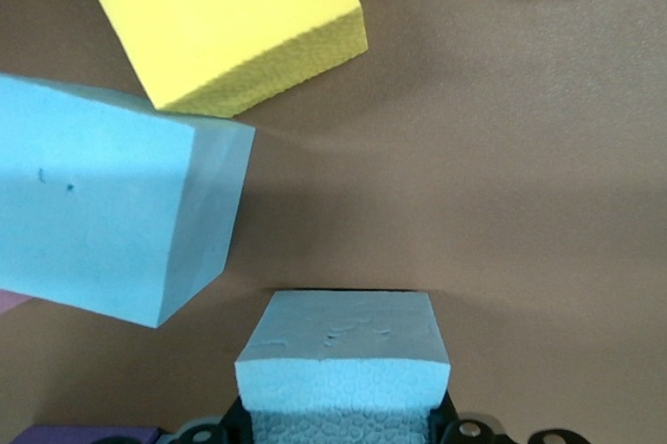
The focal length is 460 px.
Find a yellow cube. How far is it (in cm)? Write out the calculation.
Location: (219, 13)
Edges: (111, 27), (364, 27)
Size in the image = 364 - 111 = 253 px
Real size ≈ 6.6 cm
Distance from the camera = focal length * real size / size in the image = 460 * 6.6 / 253 = 12.0 cm
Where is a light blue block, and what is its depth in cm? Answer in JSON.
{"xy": [342, 379], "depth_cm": 12.4}
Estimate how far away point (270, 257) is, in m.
0.185
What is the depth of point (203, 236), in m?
0.151
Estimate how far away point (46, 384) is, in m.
0.201
